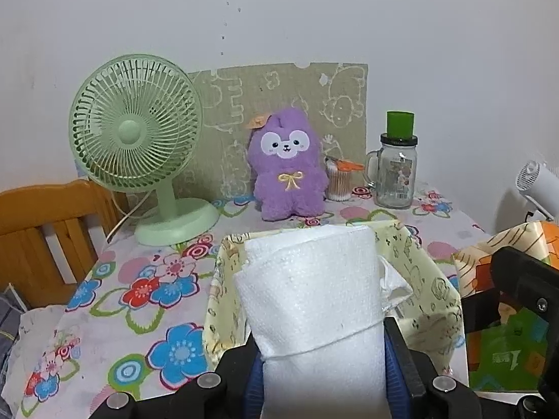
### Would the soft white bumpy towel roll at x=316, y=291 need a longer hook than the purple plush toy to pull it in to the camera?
no

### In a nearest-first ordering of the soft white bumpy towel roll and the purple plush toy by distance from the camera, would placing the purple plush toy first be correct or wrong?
wrong

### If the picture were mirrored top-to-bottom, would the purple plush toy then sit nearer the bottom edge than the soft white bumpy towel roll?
yes

